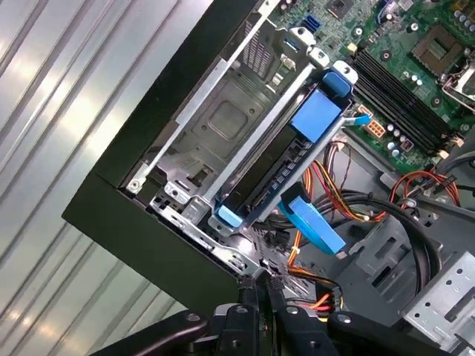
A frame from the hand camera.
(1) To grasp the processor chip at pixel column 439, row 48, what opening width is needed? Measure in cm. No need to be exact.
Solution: approximately 4 centimeters
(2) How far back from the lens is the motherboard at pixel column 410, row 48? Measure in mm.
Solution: approximately 316 millimeters
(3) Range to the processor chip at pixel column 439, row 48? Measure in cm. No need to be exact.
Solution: approximately 32 centimeters
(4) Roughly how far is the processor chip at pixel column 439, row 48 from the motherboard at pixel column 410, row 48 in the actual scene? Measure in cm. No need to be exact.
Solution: approximately 3 centimeters
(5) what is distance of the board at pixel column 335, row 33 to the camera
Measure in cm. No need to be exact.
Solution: approximately 31 centimeters
